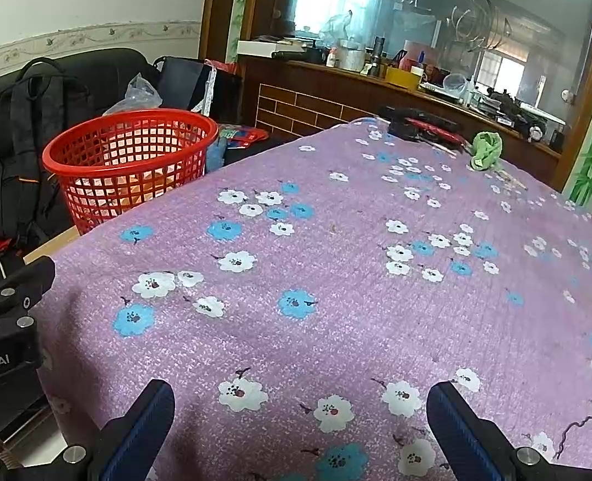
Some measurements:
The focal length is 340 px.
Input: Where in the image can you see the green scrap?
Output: [487, 149]
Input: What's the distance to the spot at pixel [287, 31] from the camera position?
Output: 127.2 centimeters
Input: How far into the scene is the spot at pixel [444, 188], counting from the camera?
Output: 45.3 centimeters
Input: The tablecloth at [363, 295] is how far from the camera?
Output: 22.9 centimeters
